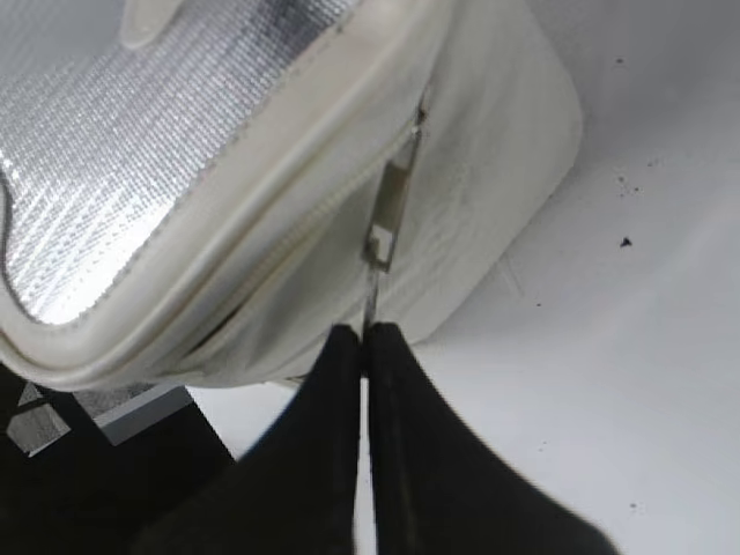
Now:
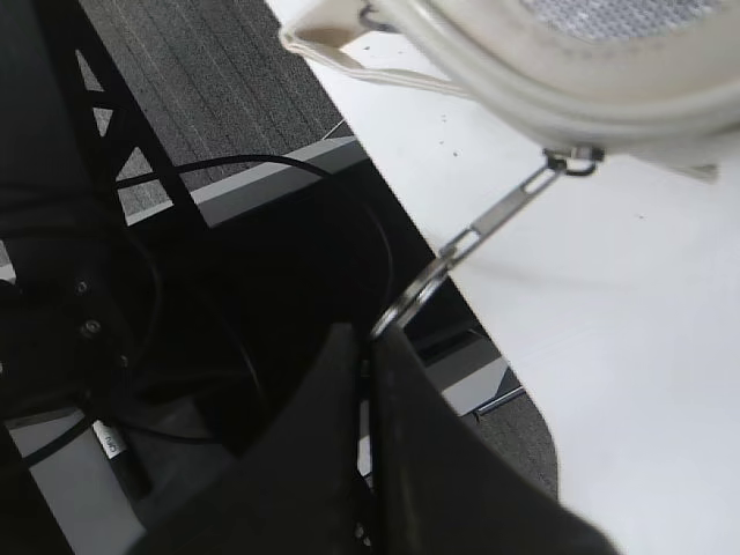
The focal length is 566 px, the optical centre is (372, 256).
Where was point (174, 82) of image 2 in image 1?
hidden
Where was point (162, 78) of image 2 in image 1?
hidden
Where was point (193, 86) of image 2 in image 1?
hidden
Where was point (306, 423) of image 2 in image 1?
on the gripper
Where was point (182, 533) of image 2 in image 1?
on the gripper
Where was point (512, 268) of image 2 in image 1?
hidden
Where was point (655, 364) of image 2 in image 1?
out of view
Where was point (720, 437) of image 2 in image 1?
out of view
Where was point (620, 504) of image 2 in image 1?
out of view
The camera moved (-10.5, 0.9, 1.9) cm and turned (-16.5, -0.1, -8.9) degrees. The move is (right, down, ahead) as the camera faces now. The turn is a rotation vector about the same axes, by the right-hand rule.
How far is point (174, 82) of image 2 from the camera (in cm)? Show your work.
In image 1: hidden, so can't triangulate
Depth by eye: about 154.5 cm
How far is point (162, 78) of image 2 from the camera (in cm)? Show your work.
In image 1: hidden, so can't triangulate
Depth by eye: about 156.6 cm
